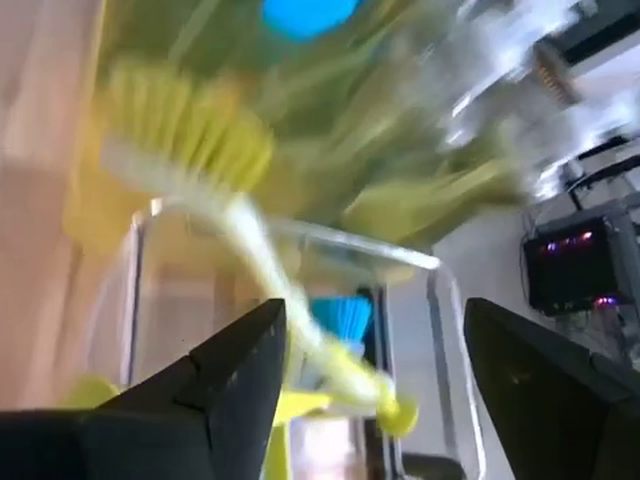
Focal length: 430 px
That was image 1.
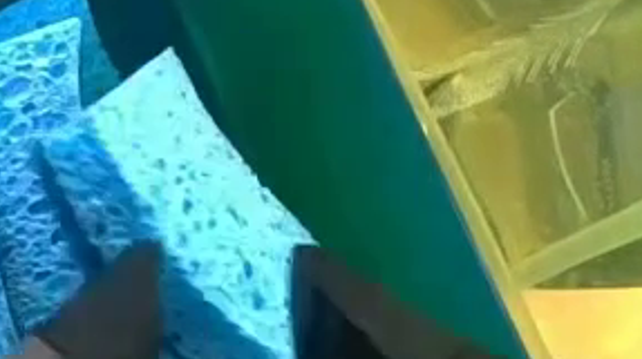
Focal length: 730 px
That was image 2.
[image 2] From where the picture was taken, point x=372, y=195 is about 7.6 inches away.
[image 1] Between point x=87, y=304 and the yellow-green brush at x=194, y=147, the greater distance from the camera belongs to point x=87, y=304.
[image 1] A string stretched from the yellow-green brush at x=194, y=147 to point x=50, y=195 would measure 4.8 inches.
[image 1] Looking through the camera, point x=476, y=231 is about 90.9 inches away.
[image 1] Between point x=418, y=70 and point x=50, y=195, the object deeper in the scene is point x=50, y=195.
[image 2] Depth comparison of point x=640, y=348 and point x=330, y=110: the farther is point x=640, y=348.
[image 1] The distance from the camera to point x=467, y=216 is 10.9 inches.
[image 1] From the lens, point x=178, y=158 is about 7.3 inches away.
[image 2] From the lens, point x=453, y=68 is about 8.0 inches away.
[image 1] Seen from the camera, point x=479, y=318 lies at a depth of 3.7 inches.
